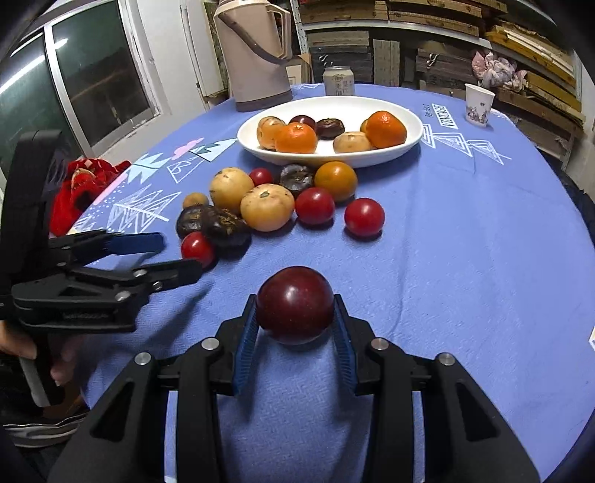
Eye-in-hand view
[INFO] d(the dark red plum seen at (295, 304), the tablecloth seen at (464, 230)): 0.166 m
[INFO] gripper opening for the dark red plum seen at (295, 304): 0.036 m
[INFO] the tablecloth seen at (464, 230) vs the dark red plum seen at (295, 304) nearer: the dark red plum
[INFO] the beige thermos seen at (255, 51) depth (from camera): 0.373 m
